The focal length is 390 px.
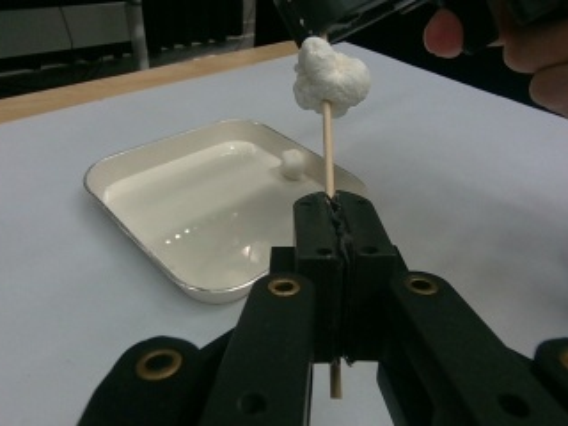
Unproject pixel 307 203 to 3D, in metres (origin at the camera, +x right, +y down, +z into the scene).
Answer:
(0.007, -0.003, 0.104)

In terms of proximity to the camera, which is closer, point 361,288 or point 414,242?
point 361,288

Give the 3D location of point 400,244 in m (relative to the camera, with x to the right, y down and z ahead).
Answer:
(0.078, 0.021, 0.256)

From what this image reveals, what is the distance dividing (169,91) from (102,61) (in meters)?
1.895

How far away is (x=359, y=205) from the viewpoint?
0.100 metres

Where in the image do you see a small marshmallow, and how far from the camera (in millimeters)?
[293, 164], 294 millimeters

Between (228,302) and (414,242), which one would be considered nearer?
(228,302)

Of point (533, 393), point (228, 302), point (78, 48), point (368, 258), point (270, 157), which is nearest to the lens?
point (533, 393)

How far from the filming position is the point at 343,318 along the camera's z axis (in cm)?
8.2

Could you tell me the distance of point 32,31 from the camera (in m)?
1.420

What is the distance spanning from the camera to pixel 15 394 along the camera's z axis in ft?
0.535

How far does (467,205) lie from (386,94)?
205 millimetres

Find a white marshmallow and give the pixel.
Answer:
[331, 75]

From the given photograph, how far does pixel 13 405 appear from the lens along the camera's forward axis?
0.525 ft

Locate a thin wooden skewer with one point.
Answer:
[327, 151]

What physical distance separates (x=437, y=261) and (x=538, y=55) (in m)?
0.136

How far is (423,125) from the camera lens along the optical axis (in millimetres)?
400

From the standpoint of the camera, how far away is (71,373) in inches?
6.76

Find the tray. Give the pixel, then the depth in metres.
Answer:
(137, 174), 0.285 metres

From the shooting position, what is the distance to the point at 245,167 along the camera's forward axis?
30.6cm

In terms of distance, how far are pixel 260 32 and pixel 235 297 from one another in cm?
130.5
